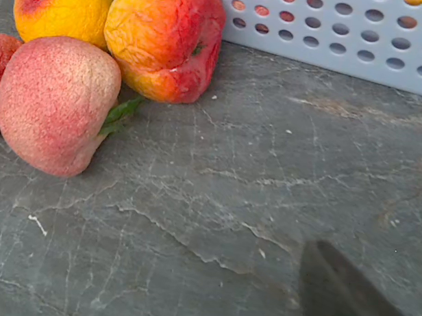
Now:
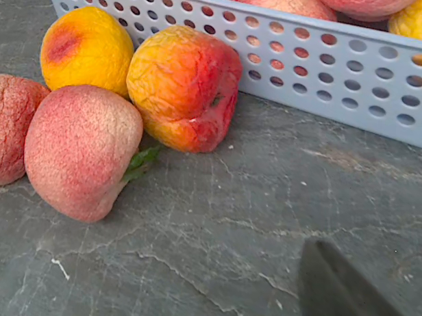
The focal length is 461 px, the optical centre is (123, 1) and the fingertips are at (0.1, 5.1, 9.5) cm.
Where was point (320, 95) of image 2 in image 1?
[307, 41]
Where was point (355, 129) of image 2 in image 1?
[342, 75]
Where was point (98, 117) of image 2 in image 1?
[73, 69]
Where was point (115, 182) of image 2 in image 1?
[92, 136]
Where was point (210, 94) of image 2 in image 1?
[191, 42]
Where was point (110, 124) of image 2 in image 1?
[85, 76]
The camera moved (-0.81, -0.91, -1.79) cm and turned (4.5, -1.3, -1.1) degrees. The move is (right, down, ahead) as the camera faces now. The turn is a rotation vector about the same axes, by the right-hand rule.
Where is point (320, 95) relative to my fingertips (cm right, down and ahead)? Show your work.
Match in image 1: (307, 41)
Lens distortion: small, but non-square pixels can throw off triangulation
Depth by eye ≈ 29.0 cm
Right of the camera ≈ 12.5 cm
Down from the camera ≈ 5.5 cm
Offset = (right, down, depth) − fingertips = (12.5, 5.5, 29.0) − (0.1, 5.1, 9.5) = (12.4, 0.4, 19.5) cm
Is that point where the fingertips would close? no
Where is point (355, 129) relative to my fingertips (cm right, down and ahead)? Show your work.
Match in image 1: (342, 75)
Lens distortion: small, but non-square pixels can throw off triangulation
Depth by eye ≈ 29.0 cm
Right of the camera ≈ 14.7 cm
Down from the camera ≈ 7.5 cm
Offset = (right, down, depth) − fingertips = (14.7, 7.5, 29.0) − (0.1, 5.1, 9.5) = (14.6, 2.4, 19.5) cm
Is that point where the fingertips would close? no
